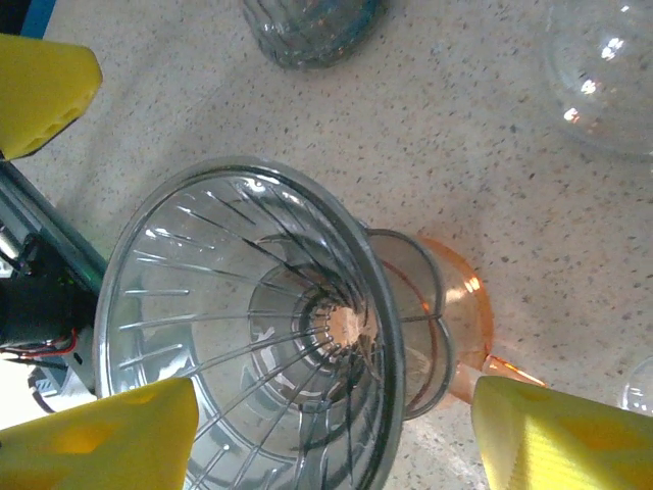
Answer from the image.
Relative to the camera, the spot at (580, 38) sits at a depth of 213 mm.
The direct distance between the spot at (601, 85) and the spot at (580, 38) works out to 29 mm.
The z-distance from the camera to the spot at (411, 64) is 256 mm.
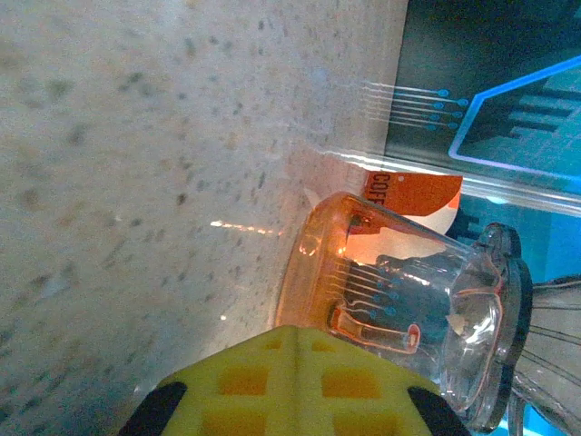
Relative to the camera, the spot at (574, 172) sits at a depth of 737 mm.
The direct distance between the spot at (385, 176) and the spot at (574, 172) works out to 509 mm.
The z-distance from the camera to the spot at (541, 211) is 833 mm.
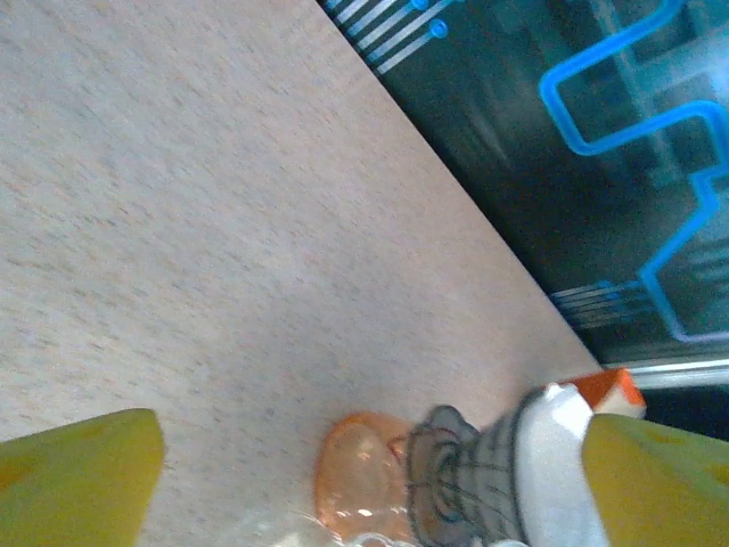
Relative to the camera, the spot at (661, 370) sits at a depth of 864 mm.
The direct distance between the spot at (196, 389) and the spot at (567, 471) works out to 222 mm.
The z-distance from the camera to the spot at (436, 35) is 500 mm.
